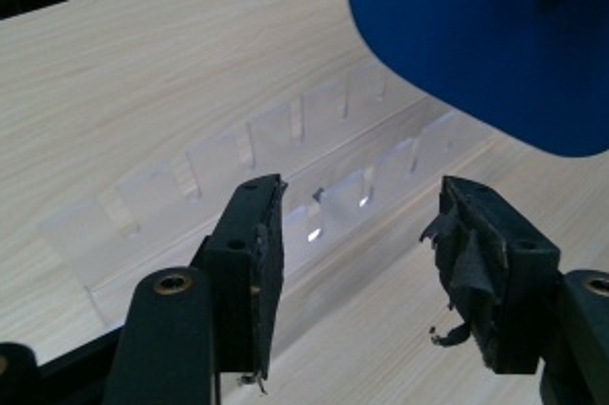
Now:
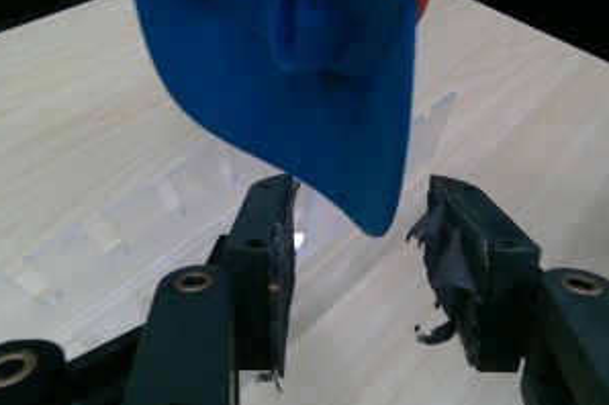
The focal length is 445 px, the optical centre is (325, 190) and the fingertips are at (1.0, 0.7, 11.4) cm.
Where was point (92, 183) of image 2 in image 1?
[162, 138]
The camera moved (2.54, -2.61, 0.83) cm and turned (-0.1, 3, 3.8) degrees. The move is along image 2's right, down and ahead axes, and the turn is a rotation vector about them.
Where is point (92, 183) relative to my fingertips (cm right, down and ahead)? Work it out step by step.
Same point in image 1: (162, 138)
Lens distortion: small
With the camera's turn undone = (162, 138) rotated by (0.1, -3, -3.8) degrees = (132, 148)
Parallax in x = 132 - 92 = 40 px
Pixels from centre = 132 - 325 = -193 px
Depth = (focal length × move right - pixels from centre × move ahead) / parallax = (445 × 2.54 - (-193) × 0.83) / 40 = (1130.3 - (-160.19)) / 40 = 1290.49 / 40 = 32.3 cm
Right of the camera = (x - centre x) × depth / focal length = (92 - 325) × 32.3 / 445 = -16.9 cm
Down from the camera = (y - centre y) × depth / focal length = (183 - 190) × 32.3 / 445 = -0.5 cm
From the fingertips = (right, down, depth) - fingertips = (-16.9, -0.5, 32.3) - (1.0, 0.7, 11.4) = (-17.9, -1.2, 20.9) cm
If I closed now, would that point be between the fingertips? no
